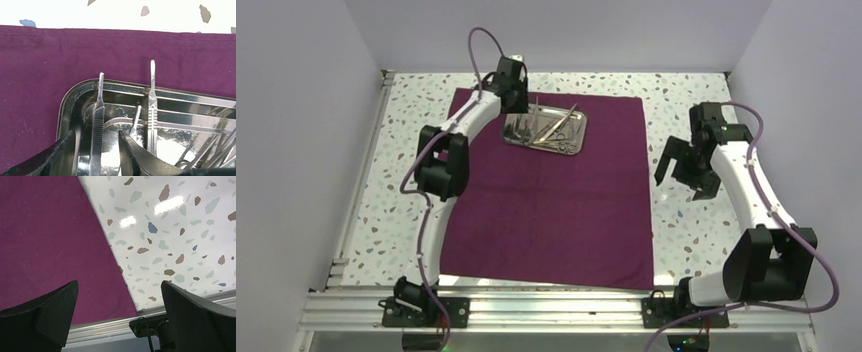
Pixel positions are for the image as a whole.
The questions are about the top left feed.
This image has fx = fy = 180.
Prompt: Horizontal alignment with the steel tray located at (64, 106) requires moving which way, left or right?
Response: Left.

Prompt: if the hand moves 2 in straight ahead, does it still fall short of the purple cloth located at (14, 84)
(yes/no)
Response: No.

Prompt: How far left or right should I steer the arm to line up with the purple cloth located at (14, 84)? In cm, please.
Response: Left by 7.7 cm.

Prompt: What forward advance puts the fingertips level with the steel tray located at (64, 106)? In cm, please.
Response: Roughly 2.6 cm.

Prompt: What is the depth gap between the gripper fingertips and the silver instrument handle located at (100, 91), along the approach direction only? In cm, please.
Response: Roughly 3.9 cm.

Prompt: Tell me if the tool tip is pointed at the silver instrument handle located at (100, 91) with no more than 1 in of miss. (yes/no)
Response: Yes.

